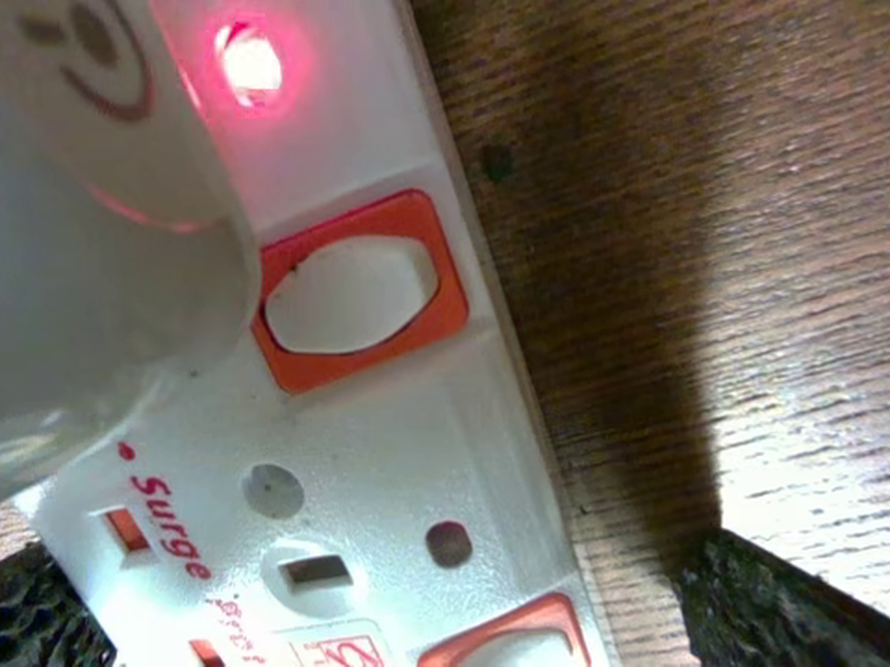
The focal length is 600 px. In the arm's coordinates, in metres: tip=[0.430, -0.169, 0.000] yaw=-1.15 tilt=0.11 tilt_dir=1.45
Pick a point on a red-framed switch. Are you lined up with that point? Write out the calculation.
Red-framed switch: at (358, 295)
Where the gripper would land: (406, 552)
Error right in the picture ≈ -0.003 m
Error up in the picture ≈ 0.048 m
Picture right, in the arm's axes = (cos(yaw), sin(yaw)) = (cos(-1.15), sin(-1.15)) = (0.408, -0.913)
Picture up, in the arm's axes = (-sin(yaw), cos(yaw)) = (0.913, 0.408)
Move = error right · picture right + error up · picture up = -0.003 · (0.408, -0.913) + 0.048 · (0.913, 0.408) = (0.043, 0.022) m
Target = tip + move = (0.430, -0.169) + (0.043, 0.022) = (0.473, -0.147) m
Distance to move = √(0.043² + 0.022²) = 0.048 m
Lined up (within 0.02 m)? 0.048 ≥ 0.02, so no
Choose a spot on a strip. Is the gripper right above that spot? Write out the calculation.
Strip: at (432, 638)
Where the gripper would land: (406, 552)
Error right in the picture ≈ 0.006 m
Error up in the picture ≈ 0.003 m
Picture right, in the arm's axes = (cos(yaw), sin(yaw)) = (cos(-1.15), sin(-1.15)) = (0.408, -0.913)
Picture up, in the arm's axes = (-sin(yaw), cos(yaw)) = (0.913, 0.408)
Move = error right · picture right + error up · picture up = 0.006 · (0.408, -0.913) + 0.003 · (0.913, 0.408) = (0.005, -0.004) m
Target = tip + move = (0.430, -0.169) + (0.005, -0.004) = (0.435, -0.173) m
Distance to move = √(0.005² + (-0.004)²) = 0.006 m
Lined up (within 0.02 m)? 0.006 < 0.02, so yes
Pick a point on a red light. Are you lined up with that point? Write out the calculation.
Red light: at (251, 60)
Where the gripper would land: (406, 552)
Error right in the picture ≈ -0.012 m
Error up in the picture ≈ 0.070 m
Picture right, in the arm's axes = (cos(yaw), sin(yaw)) = (cos(-1.15), sin(-1.15)) = (0.408, -0.913)
Picture up, in the arm's axes = (-sin(yaw), cos(yaw)) = (0.913, 0.408)
Move = error right · picture right + error up · picture up = -0.012 · (0.408, -0.913) + 0.070 · (0.913, 0.408) = (0.059, 0.040) m
Target = tip + move = (0.430, -0.169) + (0.059, 0.040) = (0.489, -0.129) m
Distance to move = √(0.059² + 0.040²) = 0.071 m
Lined up (within 0.02 m)? 0.071 ≥ 0.02, so no
